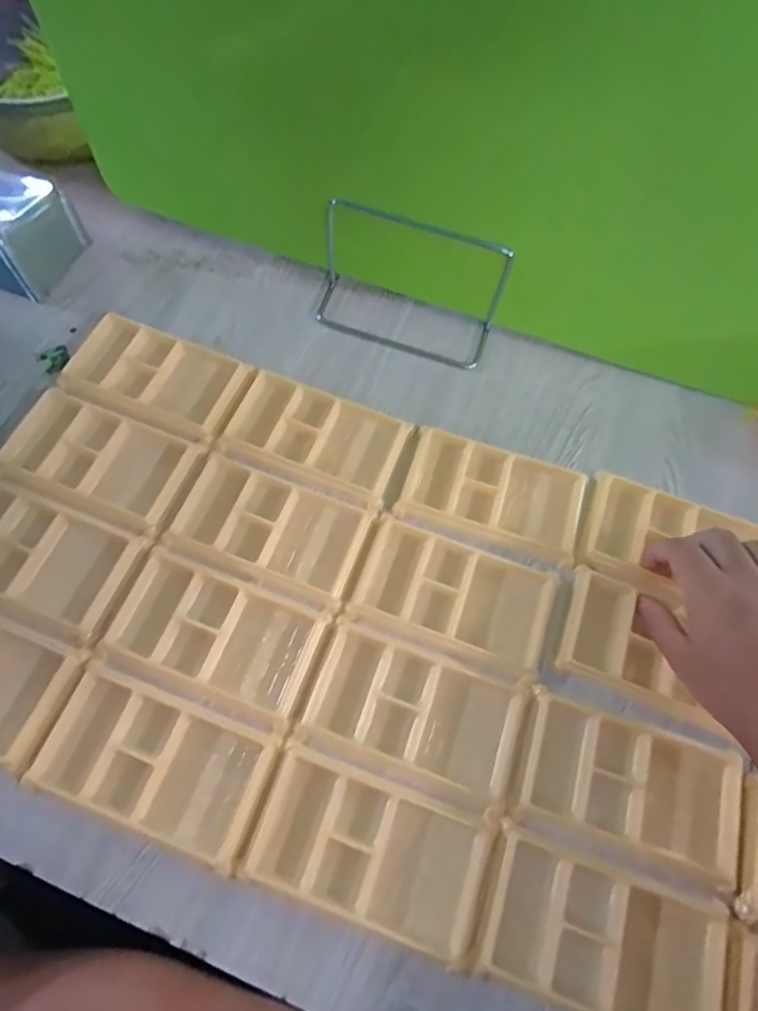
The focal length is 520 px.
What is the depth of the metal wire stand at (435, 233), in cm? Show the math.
Endpoints: (325, 228), (507, 284)
Actual size ≈ 15.6 cm
Apparent size = sqrt((507 - 325)^2 + (284 - 228)^2) = 190 px
Distance from the camera = focal length * actual size / apparent size = 520 * 15.6 / 190 = 42.7 cm
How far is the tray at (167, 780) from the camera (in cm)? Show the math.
Endpoints: (55, 723), (255, 808)
Actual size ≈ 13.4 cm
Apparent size = sqrt((255 - 55)^2 + (808 - 723)^2) = 217 px
Distance from the camera = focal length * actual size / apparent size = 520 * 13.4 / 217 = 32.1 cm
